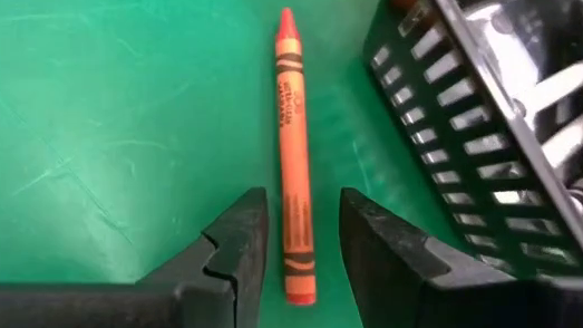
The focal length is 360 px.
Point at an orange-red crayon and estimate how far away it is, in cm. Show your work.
Location: (294, 161)
Endpoints: (286, 8), (301, 304)
Apparent size = √((301 - 286)² + (304 - 8)²) = 296 px
Actual size ≈ 9.2 cm
Depth = focal length × actual size / apparent size = 360 × 9.2 / 296 = 11.2 cm
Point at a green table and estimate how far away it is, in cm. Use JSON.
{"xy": [67, 116], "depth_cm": 10.3}
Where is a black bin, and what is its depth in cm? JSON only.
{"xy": [478, 140], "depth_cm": 8.3}
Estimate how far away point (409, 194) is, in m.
0.12
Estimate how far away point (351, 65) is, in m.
0.13
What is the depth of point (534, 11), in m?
0.15
